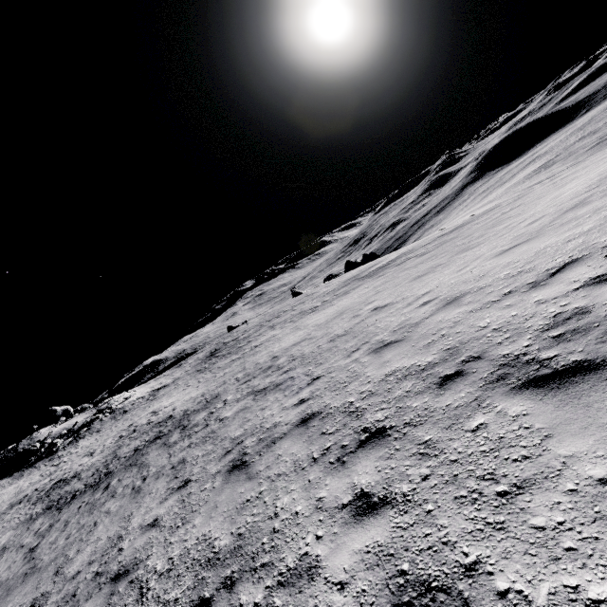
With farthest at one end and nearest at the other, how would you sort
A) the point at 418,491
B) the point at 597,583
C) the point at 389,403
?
the point at 389,403 > the point at 418,491 > the point at 597,583

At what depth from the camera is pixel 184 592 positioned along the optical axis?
394 centimetres

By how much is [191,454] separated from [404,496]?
8.44 meters

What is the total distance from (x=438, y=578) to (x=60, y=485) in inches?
1084

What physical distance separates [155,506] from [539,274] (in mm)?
9741

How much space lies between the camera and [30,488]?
26625mm

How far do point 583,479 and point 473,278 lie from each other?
235 inches

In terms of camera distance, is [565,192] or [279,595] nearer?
[279,595]

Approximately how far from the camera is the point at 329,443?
4773 mm

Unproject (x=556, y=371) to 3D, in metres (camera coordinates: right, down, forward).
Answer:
(2.55, 0.68, 3.06)

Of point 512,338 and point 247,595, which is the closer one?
point 247,595

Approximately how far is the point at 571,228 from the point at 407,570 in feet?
23.3

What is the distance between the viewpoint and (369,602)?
7.54 ft

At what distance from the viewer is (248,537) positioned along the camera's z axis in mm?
4051

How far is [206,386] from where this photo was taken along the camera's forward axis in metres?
21.3

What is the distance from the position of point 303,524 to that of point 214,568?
1.49 metres

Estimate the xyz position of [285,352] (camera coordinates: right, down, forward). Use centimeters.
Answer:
(-91, 240, 1491)

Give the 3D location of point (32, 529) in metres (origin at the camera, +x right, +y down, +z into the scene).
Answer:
(-12.62, 10.54, 14.14)

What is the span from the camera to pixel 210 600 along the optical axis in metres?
3.50

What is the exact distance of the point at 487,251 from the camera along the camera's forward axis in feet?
29.3

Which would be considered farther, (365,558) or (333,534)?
(333,534)

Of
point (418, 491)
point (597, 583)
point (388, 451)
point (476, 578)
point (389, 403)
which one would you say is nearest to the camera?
point (597, 583)

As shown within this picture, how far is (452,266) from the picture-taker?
10.1 metres
